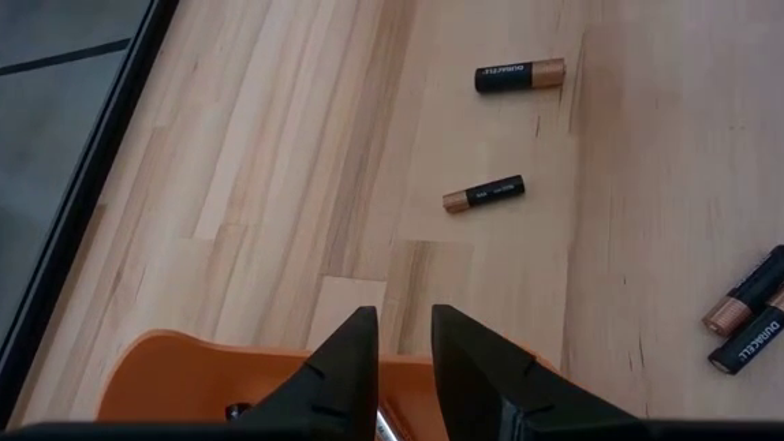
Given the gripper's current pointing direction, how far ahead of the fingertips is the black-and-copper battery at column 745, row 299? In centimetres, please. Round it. Still 6 centimetres.
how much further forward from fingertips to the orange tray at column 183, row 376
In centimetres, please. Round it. Still 9 centimetres.
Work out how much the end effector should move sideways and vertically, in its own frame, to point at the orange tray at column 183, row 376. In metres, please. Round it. It's 0.10 metres to the left and 0.08 metres down in the gripper's frame.
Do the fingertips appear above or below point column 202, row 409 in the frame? In the frame, the fingertips are above point column 202, row 409.
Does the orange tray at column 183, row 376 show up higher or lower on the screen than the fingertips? In the photo, the orange tray at column 183, row 376 appears lower than the fingertips.
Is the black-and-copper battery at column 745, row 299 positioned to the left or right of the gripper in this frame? Looks like right.
